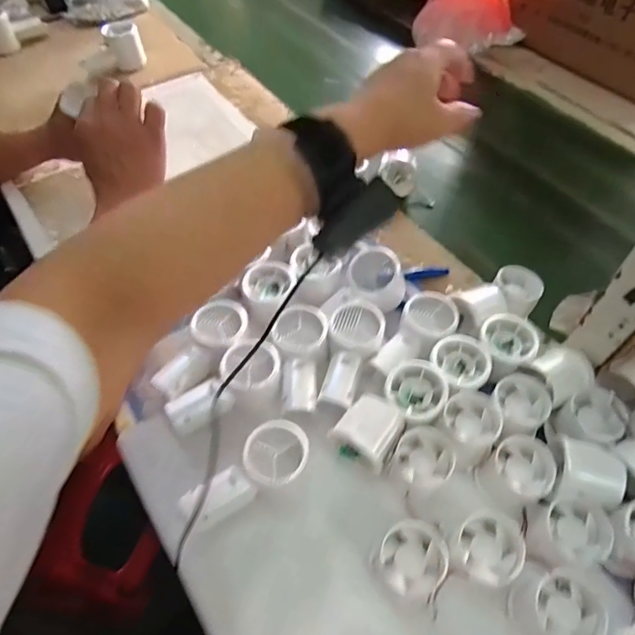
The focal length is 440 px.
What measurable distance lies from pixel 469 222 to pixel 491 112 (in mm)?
196

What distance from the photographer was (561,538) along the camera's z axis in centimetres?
33.6

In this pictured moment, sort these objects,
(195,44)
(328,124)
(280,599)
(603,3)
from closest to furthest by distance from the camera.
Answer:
(328,124) → (280,599) → (603,3) → (195,44)

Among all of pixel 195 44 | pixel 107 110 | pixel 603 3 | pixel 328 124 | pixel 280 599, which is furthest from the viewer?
pixel 195 44

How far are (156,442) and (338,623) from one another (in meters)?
0.226

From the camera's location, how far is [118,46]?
83.3 centimetres

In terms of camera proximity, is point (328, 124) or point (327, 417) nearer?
point (328, 124)

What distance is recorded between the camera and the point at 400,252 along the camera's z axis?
0.585 metres

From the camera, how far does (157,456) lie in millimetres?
409

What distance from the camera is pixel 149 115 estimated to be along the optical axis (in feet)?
1.644

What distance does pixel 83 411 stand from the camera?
22.6cm

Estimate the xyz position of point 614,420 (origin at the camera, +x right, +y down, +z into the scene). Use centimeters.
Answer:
(27.5, 9.6, 39.4)

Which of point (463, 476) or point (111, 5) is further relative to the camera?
point (111, 5)

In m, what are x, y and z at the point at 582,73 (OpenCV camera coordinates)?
(0.498, -0.454, 0.855)

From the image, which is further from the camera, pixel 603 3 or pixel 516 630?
pixel 603 3

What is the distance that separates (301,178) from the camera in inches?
12.38

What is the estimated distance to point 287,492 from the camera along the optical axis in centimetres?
38.2

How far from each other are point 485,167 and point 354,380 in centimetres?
47.8

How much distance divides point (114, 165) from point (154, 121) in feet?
0.209

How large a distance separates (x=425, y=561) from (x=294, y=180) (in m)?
0.301

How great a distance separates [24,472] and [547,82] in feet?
3.185

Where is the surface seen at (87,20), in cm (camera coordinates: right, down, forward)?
(-46.6, -60.0, 98.3)

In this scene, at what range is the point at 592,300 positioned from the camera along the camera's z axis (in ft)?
1.294
